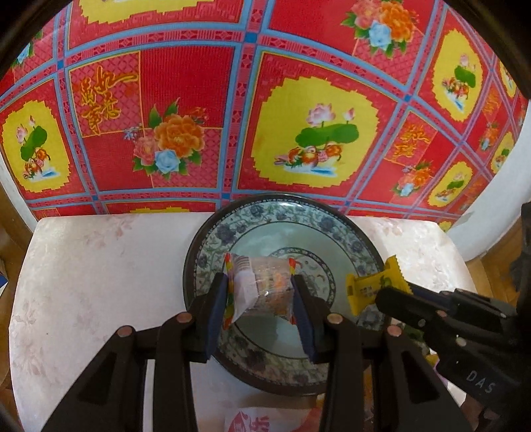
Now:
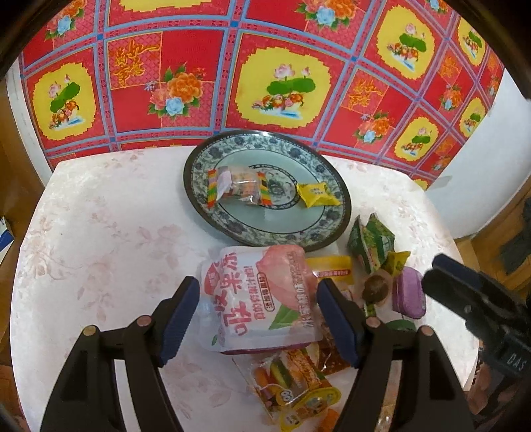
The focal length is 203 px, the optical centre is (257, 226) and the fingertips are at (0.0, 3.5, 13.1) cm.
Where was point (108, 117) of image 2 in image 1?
[84, 172]
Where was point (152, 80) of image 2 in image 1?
[132, 126]
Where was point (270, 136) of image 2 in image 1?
[297, 202]
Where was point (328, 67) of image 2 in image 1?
[377, 110]
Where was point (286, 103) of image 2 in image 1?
[320, 157]
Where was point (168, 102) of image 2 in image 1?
[158, 156]
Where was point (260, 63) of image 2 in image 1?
[288, 100]
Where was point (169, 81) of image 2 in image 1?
[157, 127]
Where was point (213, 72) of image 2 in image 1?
[219, 114]
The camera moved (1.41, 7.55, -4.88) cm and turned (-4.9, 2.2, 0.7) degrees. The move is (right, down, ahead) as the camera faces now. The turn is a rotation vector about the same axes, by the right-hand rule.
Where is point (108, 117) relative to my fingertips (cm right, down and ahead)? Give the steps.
Match in image 1: (84, 172)
Lens distortion: too large to triangulate
Estimated depth ≈ 17.8 cm
Right of the camera ≈ -18.9 cm
Down from the camera ≈ -13.8 cm
From the fingertips = (right, down, depth) - fingertips = (-18.9, -13.8, 17.8) - (0.0, 3.5, 13.1) = (-18.9, -17.3, 4.7) cm
Between the fingers? no
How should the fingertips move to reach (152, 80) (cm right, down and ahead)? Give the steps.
Match in image 1: (132, 126)
Lens distortion: too large to triangulate
Estimated depth ≈ 16.2 cm
Right of the camera ≈ -11.8 cm
Down from the camera ≈ -16.3 cm
From the fingertips = (right, down, depth) - fingertips = (-11.8, -16.3, 16.2) - (0.0, 3.5, 13.1) = (-11.8, -19.8, 3.1) cm
Between the fingers? no
